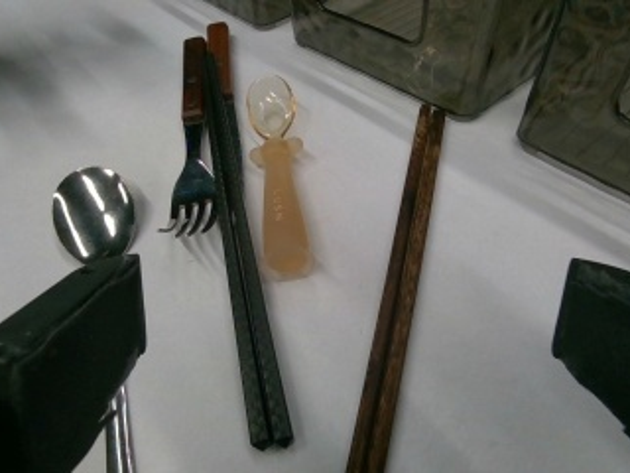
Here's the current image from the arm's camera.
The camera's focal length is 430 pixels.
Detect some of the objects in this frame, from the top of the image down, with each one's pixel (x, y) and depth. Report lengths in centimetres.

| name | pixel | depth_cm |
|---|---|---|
| transparent gray plastic bin | [461, 58] | 20.3 |
| beige baby spoon | [270, 103] | 23.9 |
| fork with brown handle | [193, 203] | 20.3 |
| silver metal spoon | [93, 207] | 19.2 |
| black chopsticks | [262, 387] | 14.2 |
| brown wooden chopsticks | [369, 452] | 12.7 |

